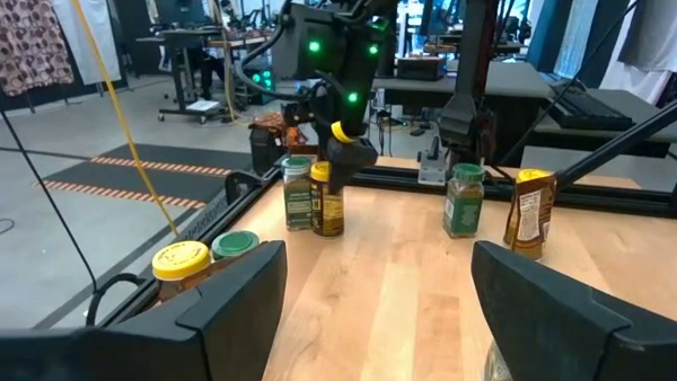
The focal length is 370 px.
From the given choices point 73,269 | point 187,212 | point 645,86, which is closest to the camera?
point 73,269

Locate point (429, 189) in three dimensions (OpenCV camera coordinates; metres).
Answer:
(0.173, -0.001, 0.692)

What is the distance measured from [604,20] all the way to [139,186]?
5.106m

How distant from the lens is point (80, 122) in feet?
13.549

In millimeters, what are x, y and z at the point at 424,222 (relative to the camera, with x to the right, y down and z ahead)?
(141, 53, 593)

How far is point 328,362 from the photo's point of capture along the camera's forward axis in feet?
1.154

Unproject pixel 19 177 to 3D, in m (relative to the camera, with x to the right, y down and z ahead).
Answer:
(-2.428, -0.097, 2.812)

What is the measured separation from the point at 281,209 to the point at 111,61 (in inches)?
217.19

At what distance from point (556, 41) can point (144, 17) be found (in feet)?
17.552

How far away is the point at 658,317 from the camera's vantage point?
0.060 meters

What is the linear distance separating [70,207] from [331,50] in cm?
265.1

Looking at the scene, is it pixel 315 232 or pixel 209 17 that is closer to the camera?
pixel 315 232

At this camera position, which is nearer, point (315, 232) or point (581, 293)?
point (581, 293)

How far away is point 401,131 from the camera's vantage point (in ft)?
12.251

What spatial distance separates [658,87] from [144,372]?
4533 millimetres

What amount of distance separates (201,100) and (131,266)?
308.9 cm

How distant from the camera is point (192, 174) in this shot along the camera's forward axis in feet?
9.264

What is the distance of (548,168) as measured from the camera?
856 mm

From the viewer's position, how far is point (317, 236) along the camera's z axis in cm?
56.0

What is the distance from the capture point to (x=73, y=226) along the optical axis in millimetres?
2177

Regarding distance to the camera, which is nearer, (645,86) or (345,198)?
(345,198)

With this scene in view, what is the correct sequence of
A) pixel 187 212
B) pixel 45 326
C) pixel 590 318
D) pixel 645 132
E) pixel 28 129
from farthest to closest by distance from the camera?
1. pixel 28 129
2. pixel 187 212
3. pixel 45 326
4. pixel 645 132
5. pixel 590 318

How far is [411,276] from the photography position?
1.542ft
